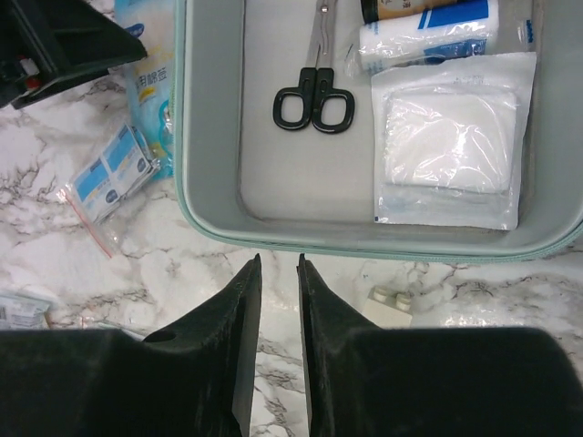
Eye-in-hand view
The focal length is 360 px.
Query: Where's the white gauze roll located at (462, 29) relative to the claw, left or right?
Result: It's right for the white gauze roll located at (462, 29).
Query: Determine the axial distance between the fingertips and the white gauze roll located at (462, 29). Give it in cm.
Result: The white gauze roll located at (462, 29) is 14.6 centimeters ahead.
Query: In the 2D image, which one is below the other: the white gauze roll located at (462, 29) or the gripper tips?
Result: The gripper tips appear below the white gauze roll located at (462, 29) in the 2D image.
